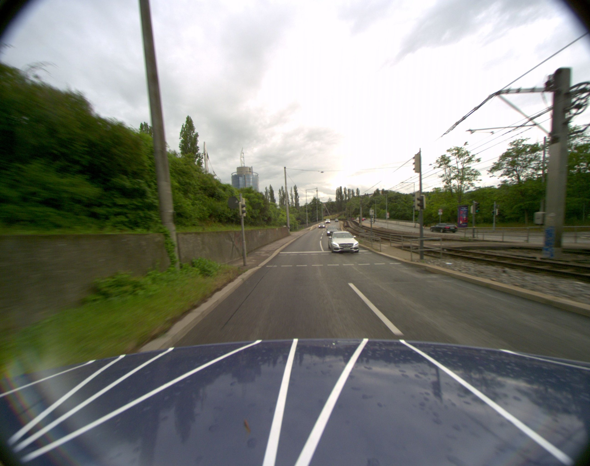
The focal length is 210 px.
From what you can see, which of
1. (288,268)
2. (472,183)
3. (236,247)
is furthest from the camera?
(472,183)

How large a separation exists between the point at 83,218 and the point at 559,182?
16.0 meters

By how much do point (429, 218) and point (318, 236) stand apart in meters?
28.4

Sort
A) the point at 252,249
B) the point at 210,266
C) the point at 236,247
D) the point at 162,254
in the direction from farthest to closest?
the point at 252,249 > the point at 236,247 > the point at 210,266 > the point at 162,254

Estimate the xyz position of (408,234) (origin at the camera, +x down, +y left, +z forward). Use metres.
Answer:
(-0.17, -15.76, 29.21)

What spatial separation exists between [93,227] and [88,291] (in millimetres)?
3288

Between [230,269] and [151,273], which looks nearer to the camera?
[151,273]

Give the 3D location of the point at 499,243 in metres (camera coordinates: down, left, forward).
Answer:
(0.56, -14.15, 14.43)

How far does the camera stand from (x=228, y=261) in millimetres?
10689

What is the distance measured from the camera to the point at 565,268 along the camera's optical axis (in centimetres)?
738

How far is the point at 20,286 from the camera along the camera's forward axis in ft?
9.36

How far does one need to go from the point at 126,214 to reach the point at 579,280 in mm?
13951

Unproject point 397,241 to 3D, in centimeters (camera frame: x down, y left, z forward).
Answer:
(62, -1062, 2174)

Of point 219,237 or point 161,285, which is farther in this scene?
point 219,237

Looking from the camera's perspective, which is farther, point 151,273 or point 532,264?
point 532,264

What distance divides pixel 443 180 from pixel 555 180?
3924 cm

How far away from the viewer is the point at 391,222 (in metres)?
66.1

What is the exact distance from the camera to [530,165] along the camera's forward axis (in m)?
29.4

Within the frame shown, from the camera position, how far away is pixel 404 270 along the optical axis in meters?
8.79

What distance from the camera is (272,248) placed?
1774 cm

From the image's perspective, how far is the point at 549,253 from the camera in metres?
8.21

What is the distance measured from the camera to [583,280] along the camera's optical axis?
19.6ft

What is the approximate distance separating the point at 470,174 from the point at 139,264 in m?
48.1
